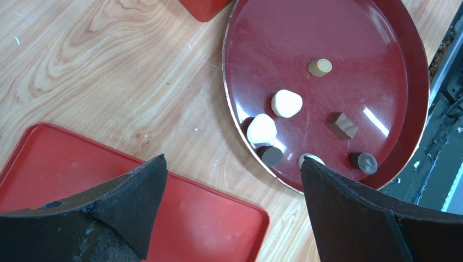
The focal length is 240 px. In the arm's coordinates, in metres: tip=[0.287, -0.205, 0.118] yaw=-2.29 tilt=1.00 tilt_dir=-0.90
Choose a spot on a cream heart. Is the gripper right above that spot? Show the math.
Cream heart: pixel (261, 134)
Where the gripper would land: (205, 156)
Offset right in the image: about 0.055 m
Offset up in the image: about 0.024 m
Image right, in the arm's axes = (cos(yaw), sin(yaw)) = (cos(-2.29), sin(-2.29)) = (-0.659, -0.752)
Image up, in the arm's axes = (-sin(yaw), cos(yaw)) = (0.752, -0.659)
Move = offset right * image right + offset up * image up = 0.055 * (-0.659, -0.752) + 0.024 * (0.752, -0.659) = (-0.018, -0.057) m
New position = tip + move = (0.287, -0.205) + (-0.018, -0.057) = (0.269, -0.262) m
Length of the move = sqrt((-0.018)^2 + (-0.057)^2) = 0.060 m
Lined up (within 0.02 m)? 0.060 >= 0.02, so no
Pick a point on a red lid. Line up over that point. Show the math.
Red lid: pixel (209, 228)
Where the gripper would land: (205, 156)
Offset right in the image: about 0.007 m
Offset up in the image: about -0.078 m
Image right, in the arm's axes = (cos(yaw), sin(yaw)) = (cos(-2.29), sin(-2.29)) = (-0.659, -0.752)
Image up, in the arm's axes = (-sin(yaw), cos(yaw)) = (0.752, -0.659)
Move = offset right * image right + offset up * image up = 0.007 * (-0.659, -0.752) + (-0.078) * (0.752, -0.659) = (-0.063, 0.046) m
New position = tip + move = (0.287, -0.205) + (-0.063, 0.046) = (0.224, -0.159) m
Length of the move = sqrt((-0.063)^2 + 0.046^2) = 0.078 m
Lined up before moving (within 0.02 m)? 0.078 >= 0.02, so no
